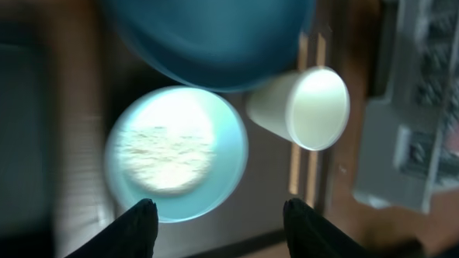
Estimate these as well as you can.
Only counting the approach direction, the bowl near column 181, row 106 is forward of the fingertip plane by 15 cm.
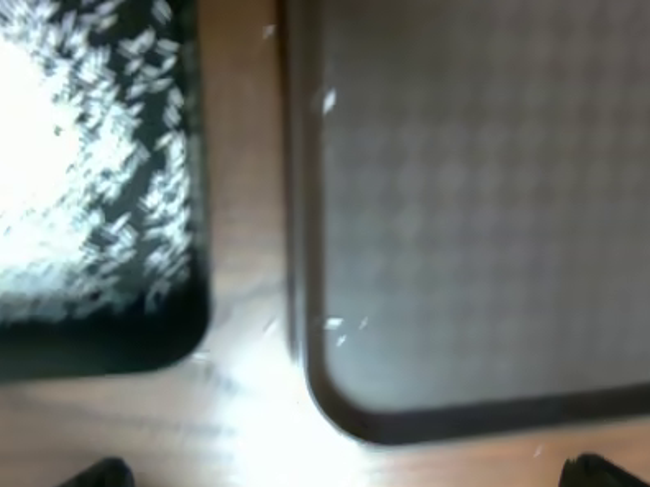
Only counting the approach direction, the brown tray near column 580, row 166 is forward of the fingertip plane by 17 cm.
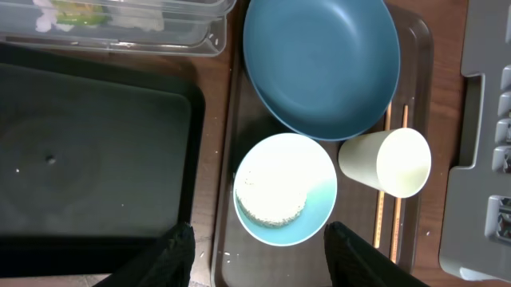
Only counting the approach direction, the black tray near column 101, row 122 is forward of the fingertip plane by 17 cm.
